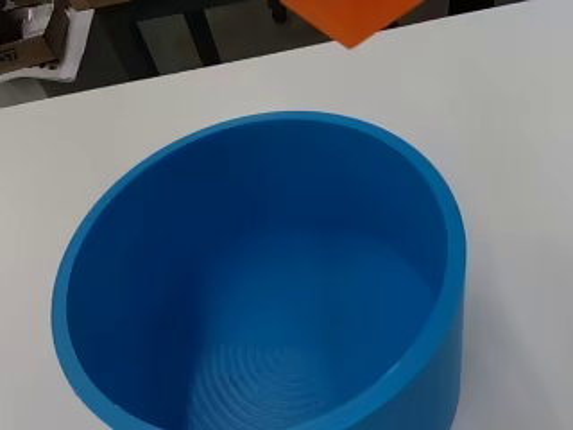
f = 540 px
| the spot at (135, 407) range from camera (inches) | 9 |
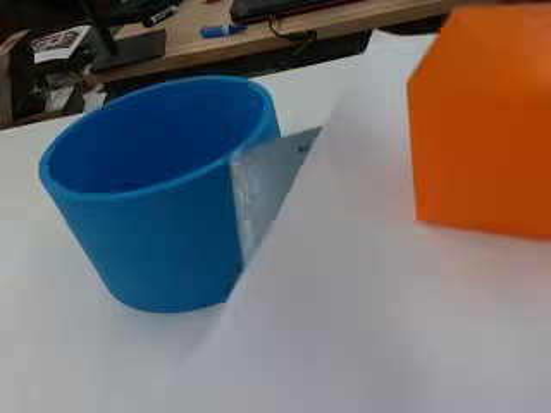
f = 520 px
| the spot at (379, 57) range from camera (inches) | 24 |
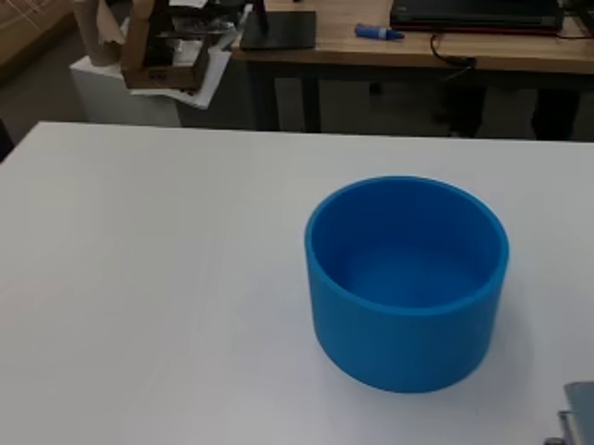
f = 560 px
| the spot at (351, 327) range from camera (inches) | 17 |
